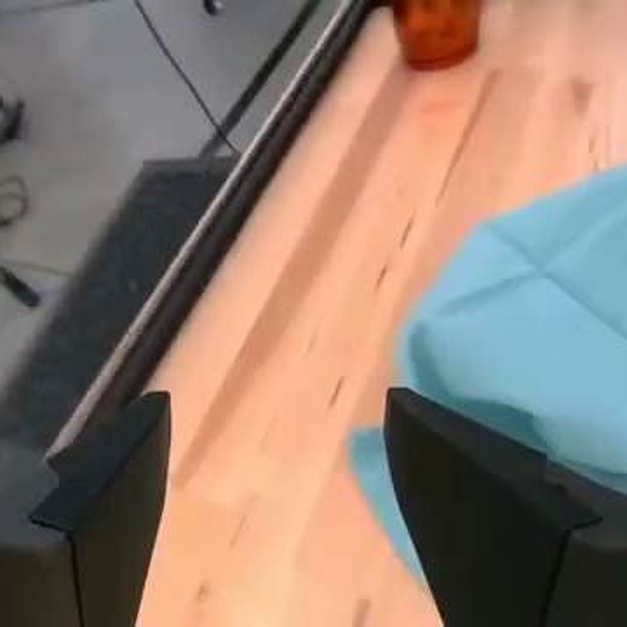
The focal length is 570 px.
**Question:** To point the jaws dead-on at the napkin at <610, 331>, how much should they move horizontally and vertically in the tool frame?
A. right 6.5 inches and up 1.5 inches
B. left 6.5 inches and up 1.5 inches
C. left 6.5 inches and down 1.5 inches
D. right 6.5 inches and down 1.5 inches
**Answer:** D

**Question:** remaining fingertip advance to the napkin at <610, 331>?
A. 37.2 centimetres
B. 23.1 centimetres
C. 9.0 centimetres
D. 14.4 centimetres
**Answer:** D

